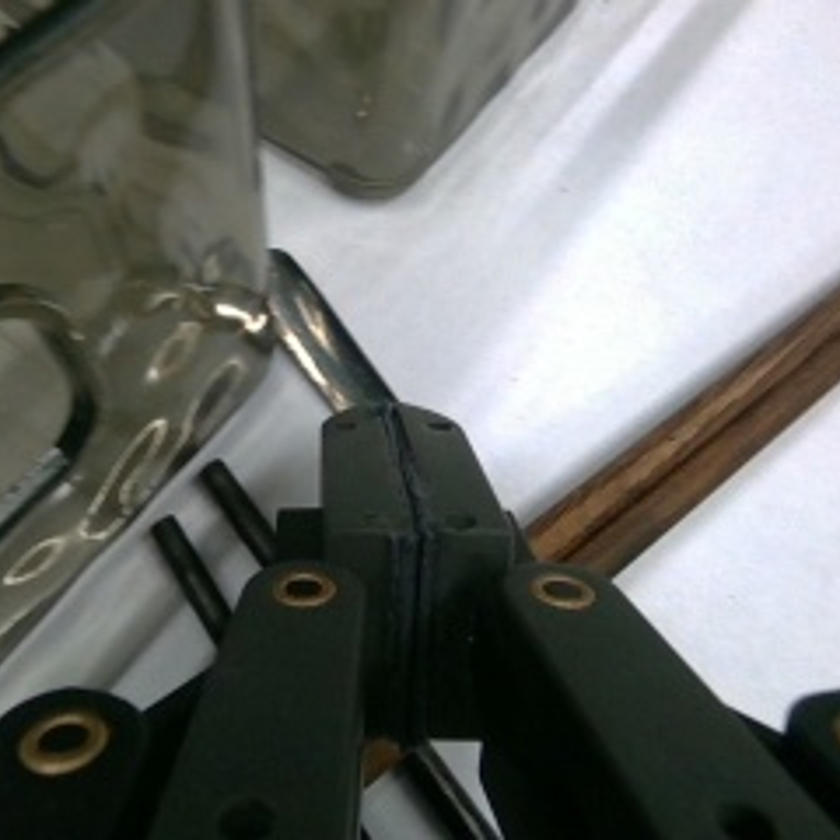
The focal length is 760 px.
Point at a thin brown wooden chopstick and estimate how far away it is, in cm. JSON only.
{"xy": [614, 516], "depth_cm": 11.8}
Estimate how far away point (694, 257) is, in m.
0.14
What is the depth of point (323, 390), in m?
0.13
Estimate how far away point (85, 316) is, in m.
0.07
